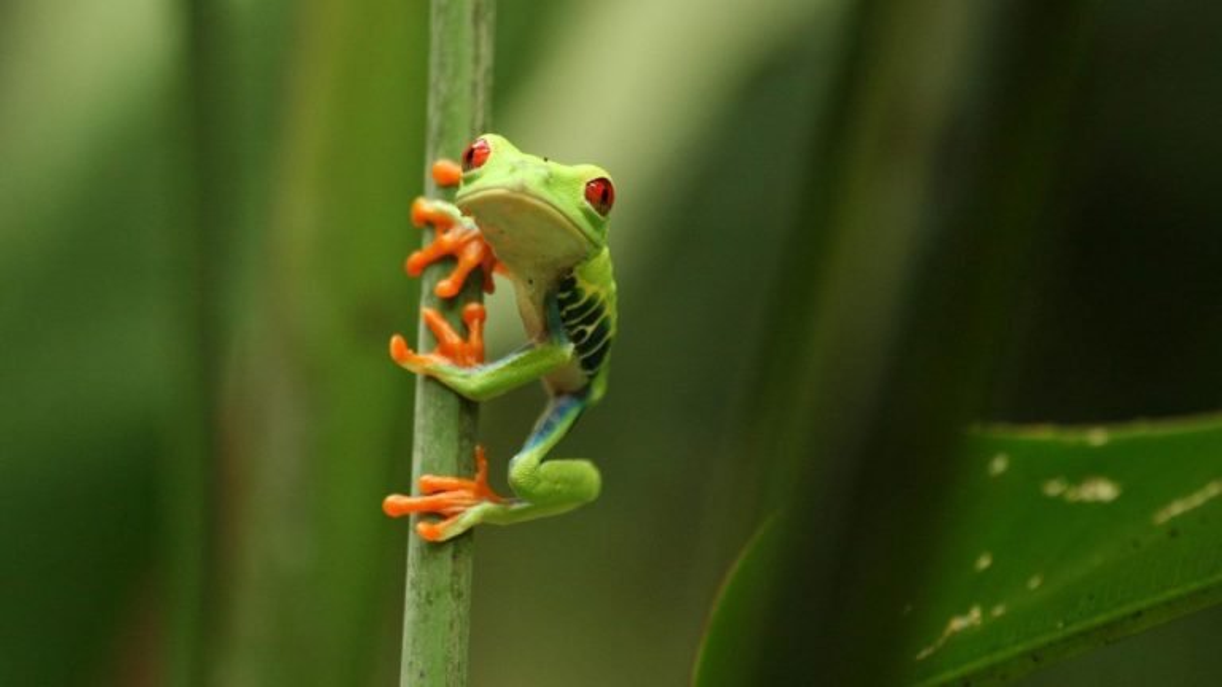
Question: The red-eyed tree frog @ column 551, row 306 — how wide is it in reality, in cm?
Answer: 2.8

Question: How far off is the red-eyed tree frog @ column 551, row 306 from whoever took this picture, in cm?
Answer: 28.0

